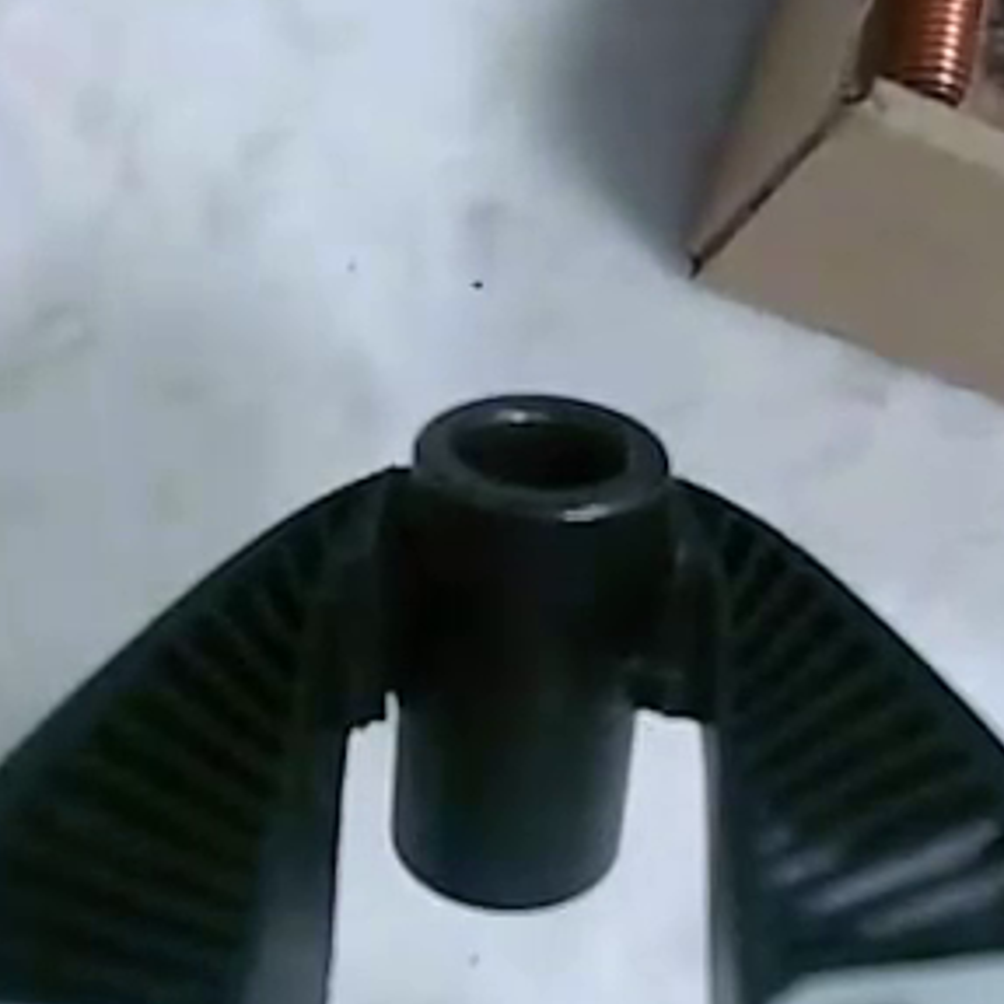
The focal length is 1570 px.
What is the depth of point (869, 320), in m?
0.178
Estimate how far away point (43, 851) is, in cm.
9.2
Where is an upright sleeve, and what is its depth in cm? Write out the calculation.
Pixel: (522, 708)
Edge pixels: (549, 397), (549, 907)
Apparent size = 907 - 397 = 510 px
True size ≈ 4.2 cm
Depth = focal length × true size / apparent size = 1570 × 4.2 / 510 = 12.9 cm
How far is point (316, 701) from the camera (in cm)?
10.8
